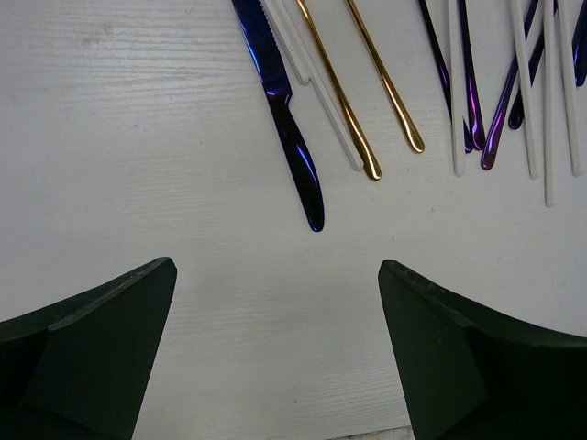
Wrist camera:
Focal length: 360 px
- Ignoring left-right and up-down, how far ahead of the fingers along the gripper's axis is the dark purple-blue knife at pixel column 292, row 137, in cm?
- Approximately 13.1 cm.
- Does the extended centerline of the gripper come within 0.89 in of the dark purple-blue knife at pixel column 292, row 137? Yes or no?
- No
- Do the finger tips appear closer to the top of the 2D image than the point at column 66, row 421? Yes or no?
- Yes.
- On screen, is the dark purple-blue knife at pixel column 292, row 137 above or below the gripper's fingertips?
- Above.
